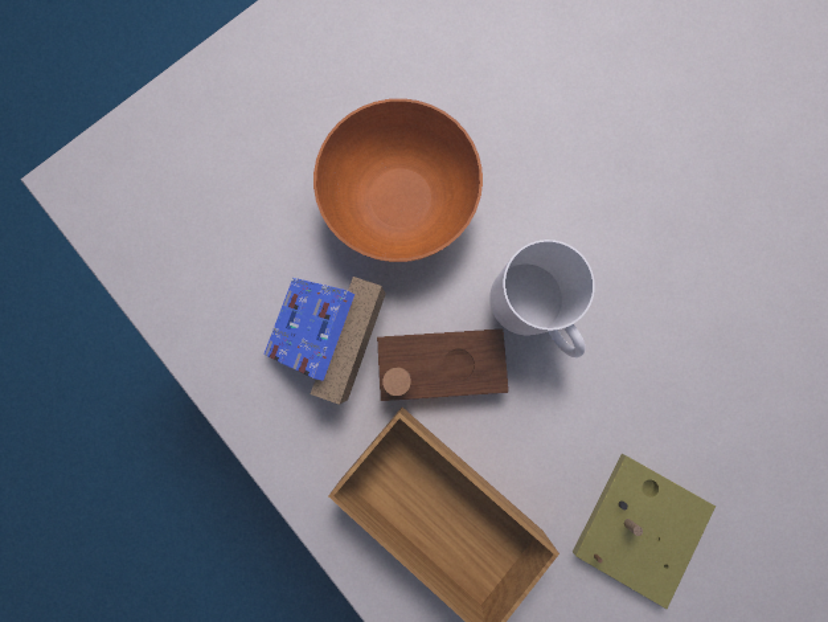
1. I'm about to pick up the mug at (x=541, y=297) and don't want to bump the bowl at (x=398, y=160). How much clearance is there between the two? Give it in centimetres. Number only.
5.4
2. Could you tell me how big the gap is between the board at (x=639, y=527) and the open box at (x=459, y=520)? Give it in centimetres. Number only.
3.6
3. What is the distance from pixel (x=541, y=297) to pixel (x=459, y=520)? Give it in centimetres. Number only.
25.5
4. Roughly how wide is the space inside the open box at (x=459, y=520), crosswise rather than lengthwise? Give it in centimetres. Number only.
9.4
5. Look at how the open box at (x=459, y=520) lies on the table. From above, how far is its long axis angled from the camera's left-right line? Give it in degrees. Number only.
41
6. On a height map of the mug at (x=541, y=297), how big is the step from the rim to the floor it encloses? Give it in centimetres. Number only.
9.8
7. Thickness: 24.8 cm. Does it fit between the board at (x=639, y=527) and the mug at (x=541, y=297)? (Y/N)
N.
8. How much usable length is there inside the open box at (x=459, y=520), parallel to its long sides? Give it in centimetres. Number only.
19.0
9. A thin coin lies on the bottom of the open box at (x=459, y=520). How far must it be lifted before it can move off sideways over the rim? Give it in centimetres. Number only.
6.0
